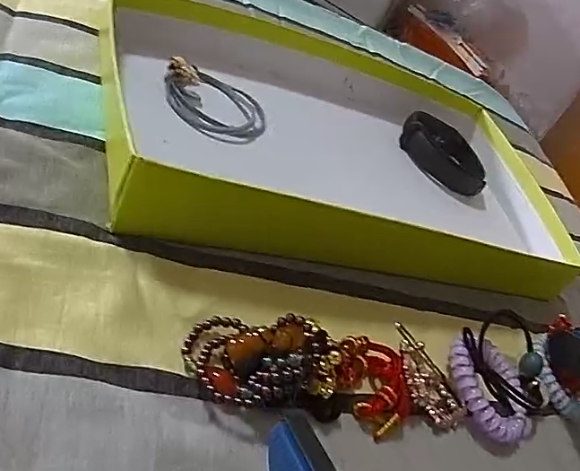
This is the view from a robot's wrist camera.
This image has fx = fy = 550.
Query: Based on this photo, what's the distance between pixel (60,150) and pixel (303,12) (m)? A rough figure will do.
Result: 0.30
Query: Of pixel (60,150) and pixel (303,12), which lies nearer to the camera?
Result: pixel (60,150)
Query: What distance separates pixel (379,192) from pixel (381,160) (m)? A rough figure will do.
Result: 0.03
